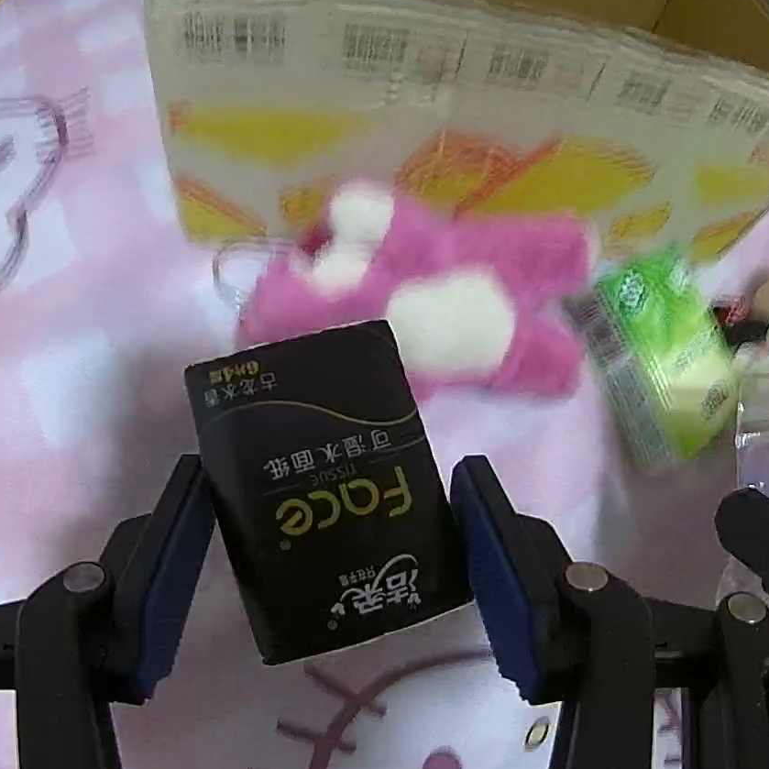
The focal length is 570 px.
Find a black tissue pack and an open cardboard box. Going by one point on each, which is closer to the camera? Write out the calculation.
Black tissue pack: pixel (323, 488), depth ≈ 10.4 cm
Open cardboard box: pixel (434, 93), depth ≈ 14.4 cm
Comparison: 10.4 < 14.4
Answer: black tissue pack
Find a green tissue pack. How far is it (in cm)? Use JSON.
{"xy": [664, 350], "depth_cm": 17.7}
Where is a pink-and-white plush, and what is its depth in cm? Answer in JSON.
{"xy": [434, 295], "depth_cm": 16.6}
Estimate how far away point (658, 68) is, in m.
0.128
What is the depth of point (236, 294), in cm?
20.3
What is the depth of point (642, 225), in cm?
20.0
